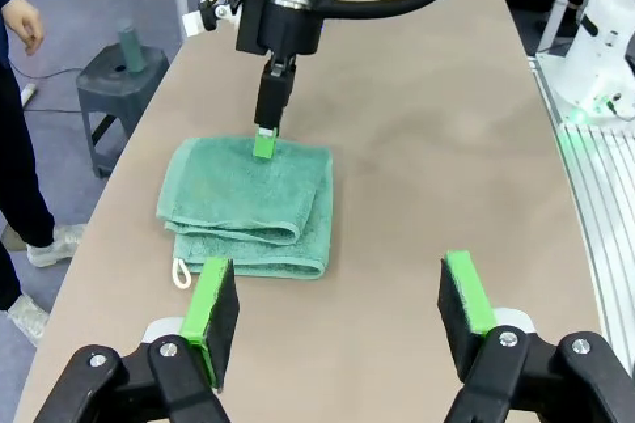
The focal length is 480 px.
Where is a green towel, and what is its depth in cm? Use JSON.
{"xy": [254, 206], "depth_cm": 50.9}
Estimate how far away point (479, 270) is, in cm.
50.1
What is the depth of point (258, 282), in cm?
47.6
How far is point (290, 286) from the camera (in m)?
0.476
